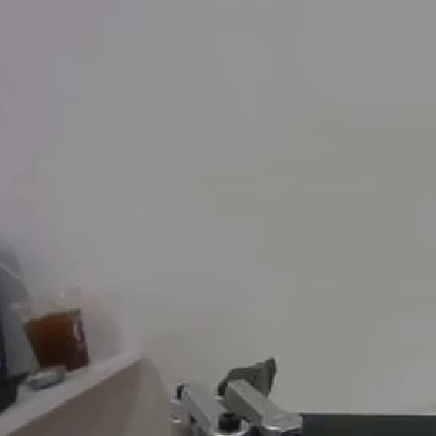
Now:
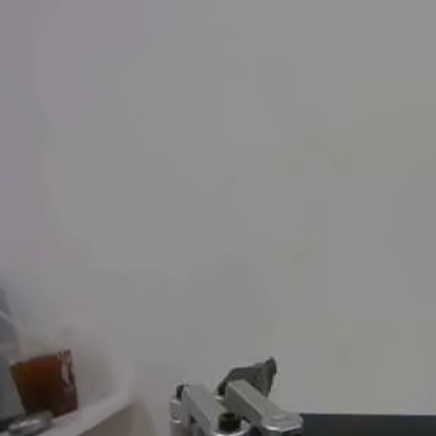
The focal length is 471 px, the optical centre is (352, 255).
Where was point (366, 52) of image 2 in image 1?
[367, 12]
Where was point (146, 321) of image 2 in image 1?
[152, 281]
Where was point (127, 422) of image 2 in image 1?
[136, 377]
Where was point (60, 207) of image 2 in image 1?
[66, 170]
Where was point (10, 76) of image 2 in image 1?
[12, 38]
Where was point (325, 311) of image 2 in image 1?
[326, 271]
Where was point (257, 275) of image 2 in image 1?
[259, 237]
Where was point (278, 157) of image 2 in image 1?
[279, 119]
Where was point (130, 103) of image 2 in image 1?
[132, 65]
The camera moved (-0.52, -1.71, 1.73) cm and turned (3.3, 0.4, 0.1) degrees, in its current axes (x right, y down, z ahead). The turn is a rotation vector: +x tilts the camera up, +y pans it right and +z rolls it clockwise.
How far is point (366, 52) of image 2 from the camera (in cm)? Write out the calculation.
In image 1: (367, 12)
Lens distortion: small
With the camera's turn undone = (367, 12) rotated by (-3.3, -0.4, -0.1) degrees = (363, 45)
Parallax in y = 45 - 52 = -7 px, too small to triangulate
Depth by eye ≈ 69.4 cm
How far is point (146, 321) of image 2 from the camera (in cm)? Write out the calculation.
In image 1: (152, 281)
Lens distortion: small
With the camera's turn undone = (152, 281) rotated by (-3.3, -0.4, -0.1) degrees = (147, 309)
Parallax in y = 309 - 321 = -12 px
Pixels from centre = 309 - 255 = 54 px
Depth = (focal length × move down - pixels from centre × move ahead) / parallax = (471 × (-1.71) - 54 × 1.73) / (-12) = (-805.41 - 93.42) / (-12) = -898.83 / (-12) = 74.9 cm
